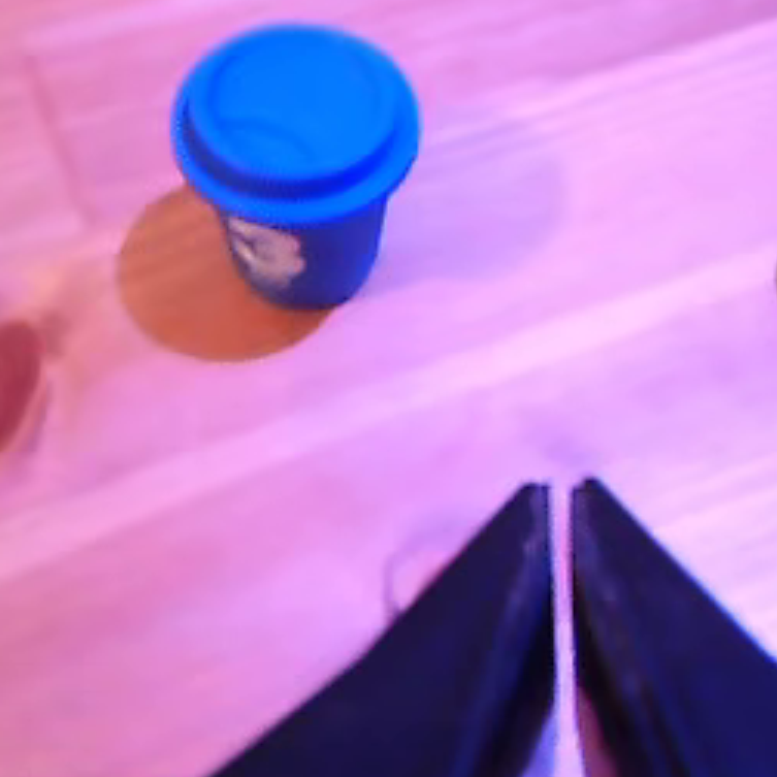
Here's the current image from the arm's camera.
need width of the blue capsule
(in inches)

1.4 inches

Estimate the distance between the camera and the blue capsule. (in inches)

8.0 inches

